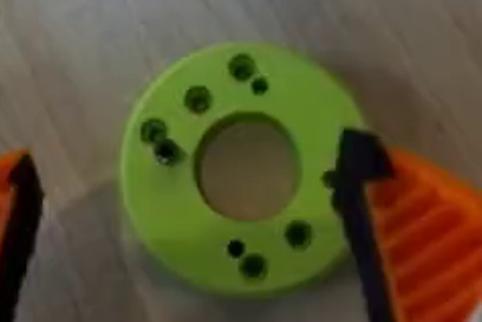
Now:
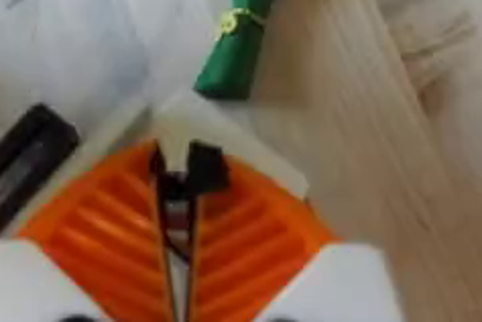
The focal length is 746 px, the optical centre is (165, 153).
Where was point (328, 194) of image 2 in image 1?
out of view
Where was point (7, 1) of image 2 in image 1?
out of view
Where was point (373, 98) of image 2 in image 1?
out of view
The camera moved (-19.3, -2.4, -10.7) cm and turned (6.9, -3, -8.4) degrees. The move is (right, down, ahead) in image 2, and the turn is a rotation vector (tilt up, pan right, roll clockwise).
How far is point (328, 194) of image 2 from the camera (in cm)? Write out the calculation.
Same point in image 1: out of view, so can't triangulate
Depth by eye ≈ 41.2 cm
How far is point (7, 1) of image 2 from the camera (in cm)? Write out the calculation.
Same point in image 1: out of view, so can't triangulate
Depth by eye ≈ 46.1 cm
